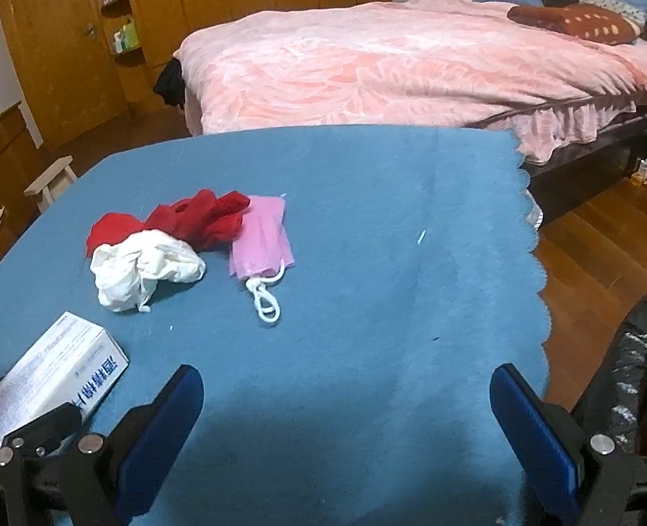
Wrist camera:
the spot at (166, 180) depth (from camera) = 37.4cm.
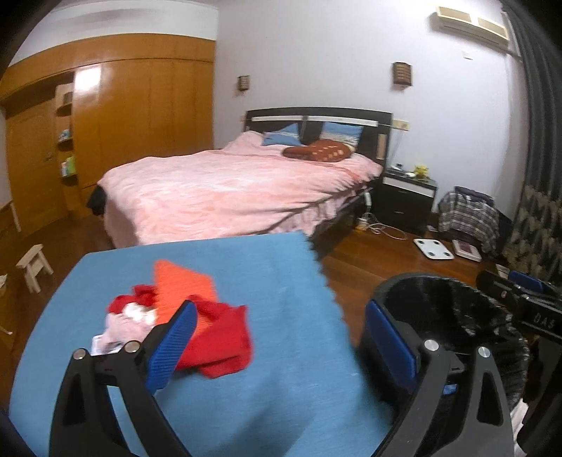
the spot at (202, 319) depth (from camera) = 22.5cm.
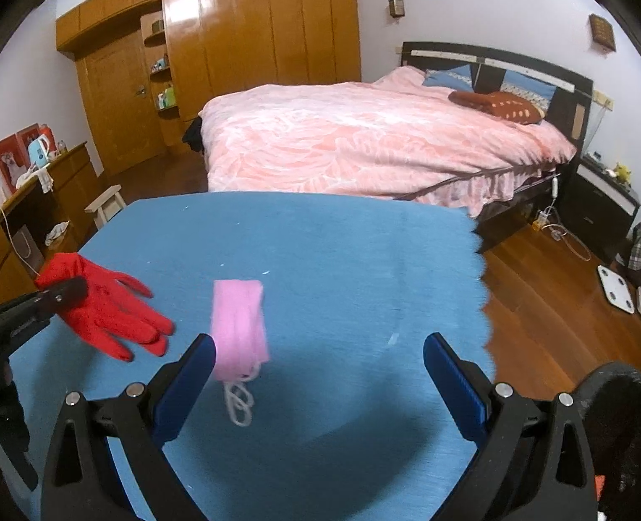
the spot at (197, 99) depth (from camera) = 213.7cm.
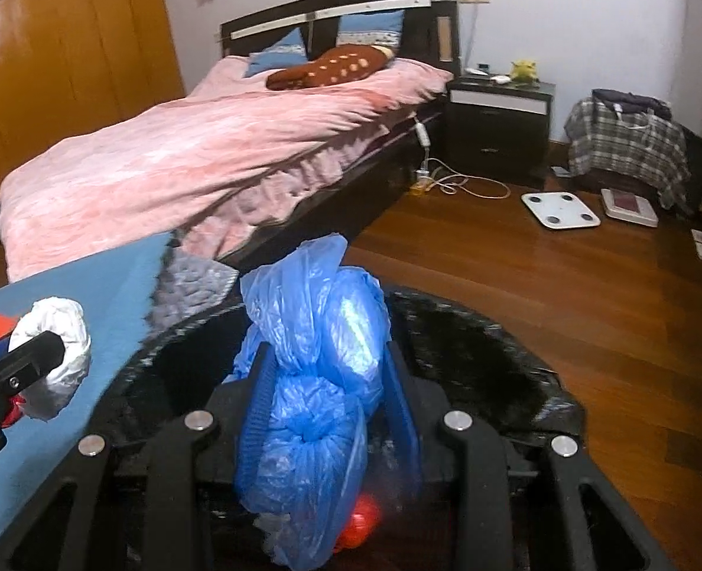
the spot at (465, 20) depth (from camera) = 145.9cm.
